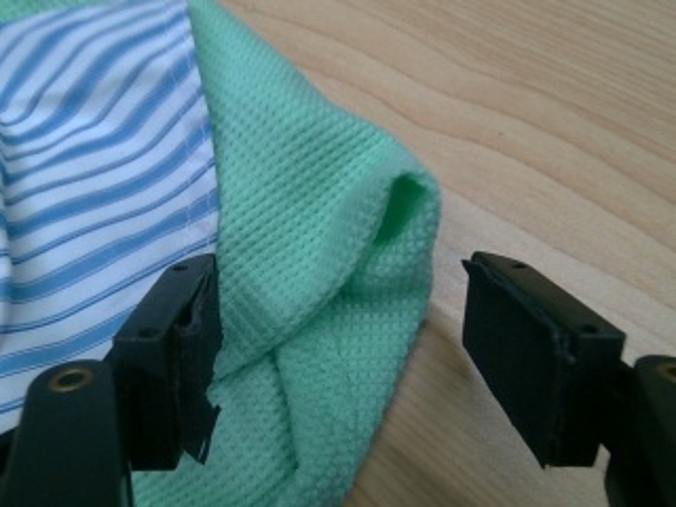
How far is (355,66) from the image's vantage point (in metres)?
0.147

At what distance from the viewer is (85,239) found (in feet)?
0.318

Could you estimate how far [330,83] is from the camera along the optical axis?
144 millimetres

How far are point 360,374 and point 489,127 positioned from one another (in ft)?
0.289

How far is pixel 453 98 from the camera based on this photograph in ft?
0.471

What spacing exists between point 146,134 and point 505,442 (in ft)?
0.371

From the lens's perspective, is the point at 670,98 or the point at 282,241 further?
the point at 670,98

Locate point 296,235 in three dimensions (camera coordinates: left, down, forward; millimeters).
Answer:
(9, -4, 96)

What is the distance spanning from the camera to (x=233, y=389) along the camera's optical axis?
0.298 feet

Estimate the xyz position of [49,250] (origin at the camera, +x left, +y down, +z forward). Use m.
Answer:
(0.063, -0.001, 0.095)

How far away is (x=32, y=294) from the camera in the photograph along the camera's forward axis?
0.297 feet

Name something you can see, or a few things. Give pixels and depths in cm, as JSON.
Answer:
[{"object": "striped cloth", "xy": [47, 199], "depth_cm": 10.2}]

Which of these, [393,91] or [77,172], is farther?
[393,91]

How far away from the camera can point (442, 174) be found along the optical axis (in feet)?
0.439

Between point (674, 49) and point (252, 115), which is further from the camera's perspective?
point (674, 49)

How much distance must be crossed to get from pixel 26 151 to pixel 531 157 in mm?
137

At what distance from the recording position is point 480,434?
10.9 cm

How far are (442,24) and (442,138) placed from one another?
0.045 meters
